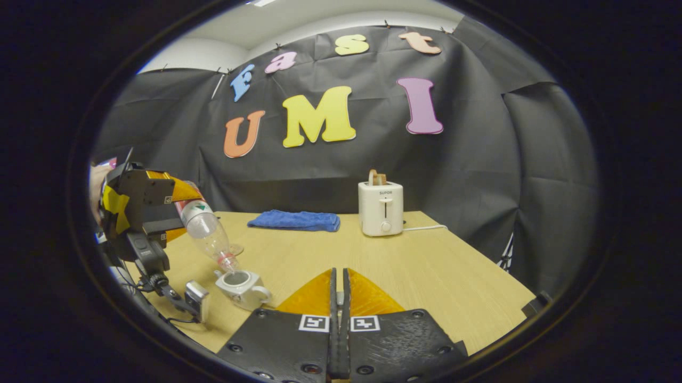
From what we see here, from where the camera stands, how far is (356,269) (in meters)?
0.310

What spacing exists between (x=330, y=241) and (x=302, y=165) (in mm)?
425

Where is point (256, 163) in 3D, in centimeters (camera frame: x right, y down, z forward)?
(-44.8, -19.3, 77.5)

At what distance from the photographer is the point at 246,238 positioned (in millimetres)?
475

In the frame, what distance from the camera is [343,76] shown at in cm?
62.1

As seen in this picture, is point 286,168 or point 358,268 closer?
point 358,268

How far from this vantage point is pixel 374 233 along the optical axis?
1.560 ft

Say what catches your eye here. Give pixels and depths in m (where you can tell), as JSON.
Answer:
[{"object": "teapot", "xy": [240, 286], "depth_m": 0.159}, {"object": "folded blue cloth", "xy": [294, 220], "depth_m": 0.609}, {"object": "bottle", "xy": [208, 231]}, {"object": "white toaster", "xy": [380, 209], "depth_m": 0.459}, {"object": "wooden table", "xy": [426, 266], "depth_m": 0.289}, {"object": "small silver box", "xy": [196, 298]}]

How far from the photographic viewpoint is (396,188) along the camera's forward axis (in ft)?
1.478

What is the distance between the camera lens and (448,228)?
601 mm

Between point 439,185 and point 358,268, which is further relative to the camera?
point 439,185

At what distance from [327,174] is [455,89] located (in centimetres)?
72.5

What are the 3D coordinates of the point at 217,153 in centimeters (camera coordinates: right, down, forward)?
(-77.2, -29.4, 80.2)

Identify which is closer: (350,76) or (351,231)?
(351,231)

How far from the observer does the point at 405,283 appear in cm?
24.5

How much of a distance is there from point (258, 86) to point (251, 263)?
1.089 meters

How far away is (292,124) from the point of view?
2.371ft

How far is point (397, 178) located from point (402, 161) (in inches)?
3.06
